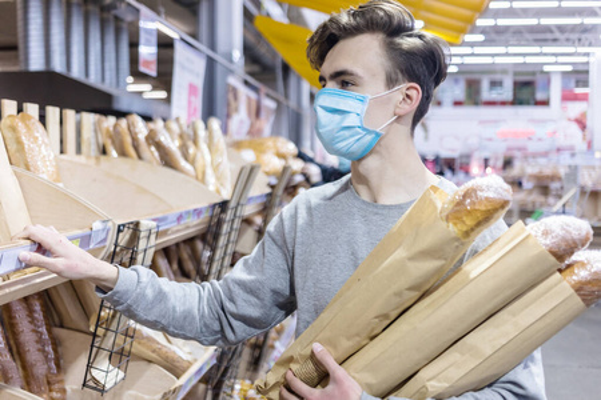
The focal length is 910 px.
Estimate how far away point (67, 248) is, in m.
1.642
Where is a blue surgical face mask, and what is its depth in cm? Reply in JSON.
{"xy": [346, 123], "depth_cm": 187.5}
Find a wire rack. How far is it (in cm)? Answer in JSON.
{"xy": [112, 319], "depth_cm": 197.5}
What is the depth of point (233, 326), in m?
1.946
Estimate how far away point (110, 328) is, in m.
1.975
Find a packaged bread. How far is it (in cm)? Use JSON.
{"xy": [219, 158], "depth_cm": 309.6}
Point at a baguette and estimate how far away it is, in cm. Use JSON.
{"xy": [477, 206], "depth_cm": 149.0}
